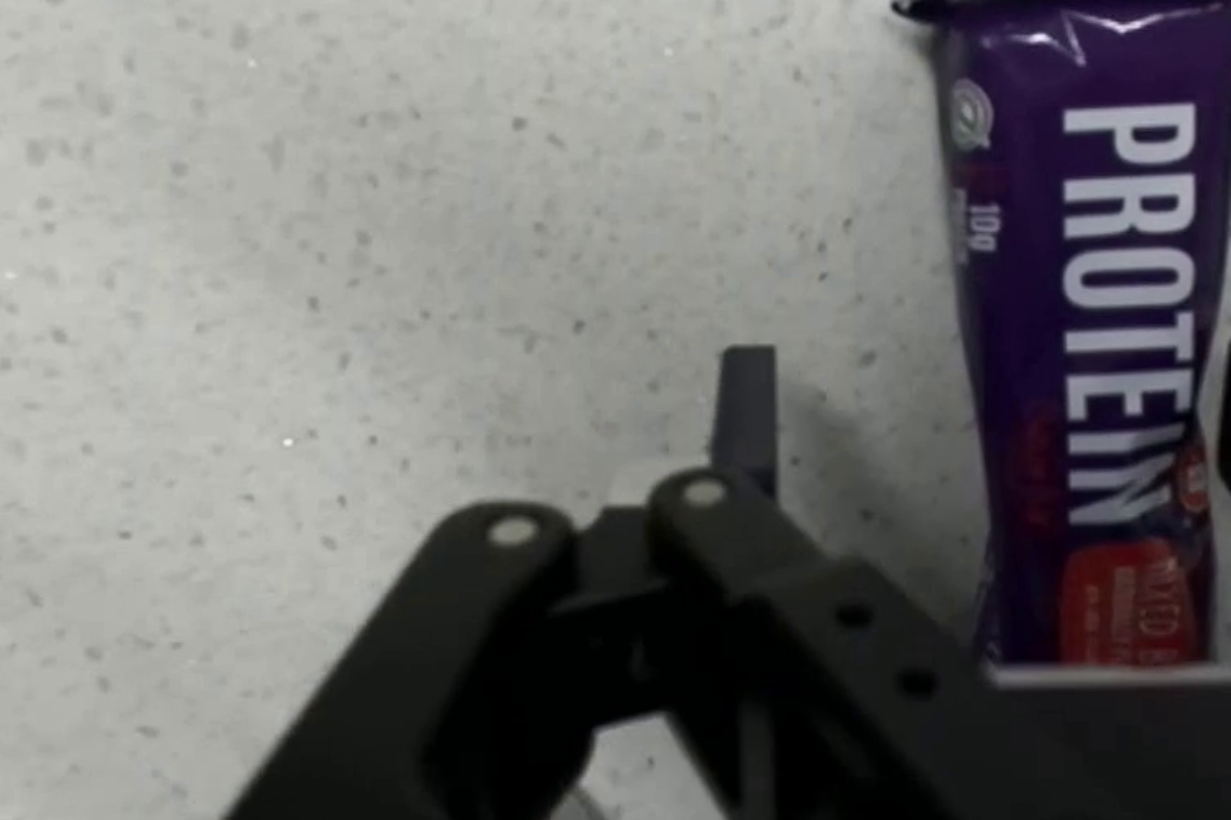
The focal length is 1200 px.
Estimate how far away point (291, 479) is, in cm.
20.2
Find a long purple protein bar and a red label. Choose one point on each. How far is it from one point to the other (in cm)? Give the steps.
Long purple protein bar: pixel (1092, 50), depth ≈ 15.2 cm
Red label: pixel (1128, 621), depth ≈ 16.7 cm
Gap across the image ≈ 7.7 cm
Depth gap = 16.7 − 15.2 = 1.5 cm
Straight-line distance = √(gap across the image² + depth gap²) = √(7.7² + 1.5²) = 7.8 cm
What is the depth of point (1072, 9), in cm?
15.2
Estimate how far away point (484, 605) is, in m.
0.104
